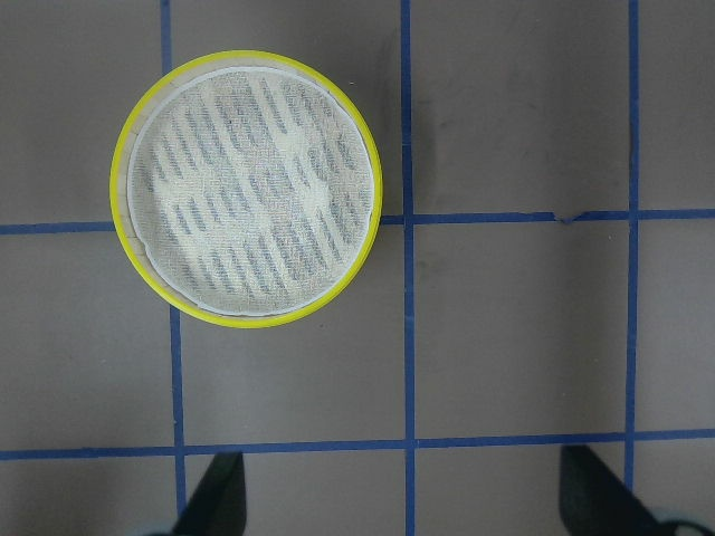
Ranking the spot at pixel column 307, row 280 and the spot at pixel column 191, row 324 by distance from the camera, which comes out farther? the spot at pixel column 191, row 324
what is distance of the spot at pixel column 112, row 490 to the camera 0.552 m
The spot at pixel column 191, row 324 is how far from the spot at pixel column 263, row 450? 0.154 m
